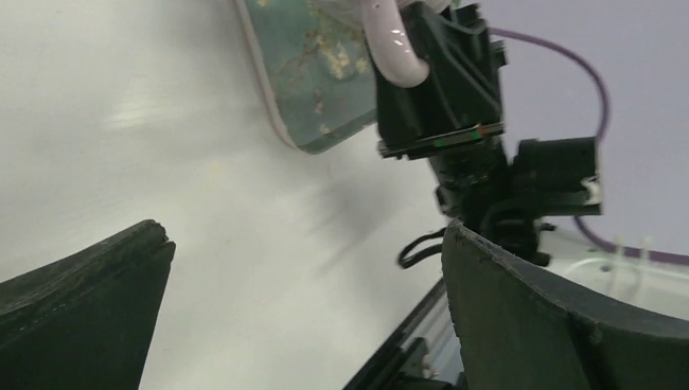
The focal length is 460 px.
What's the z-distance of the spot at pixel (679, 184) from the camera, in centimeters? 61.9 centimeters.
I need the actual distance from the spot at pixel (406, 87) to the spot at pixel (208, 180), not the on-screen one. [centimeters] 17.5 centimeters.
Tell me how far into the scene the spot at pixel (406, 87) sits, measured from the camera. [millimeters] 241 millimeters.
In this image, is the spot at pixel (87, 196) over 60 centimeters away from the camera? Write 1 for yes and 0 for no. 0
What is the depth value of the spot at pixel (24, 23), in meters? 0.239 meters.
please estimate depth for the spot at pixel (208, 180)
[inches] 13.5 inches.
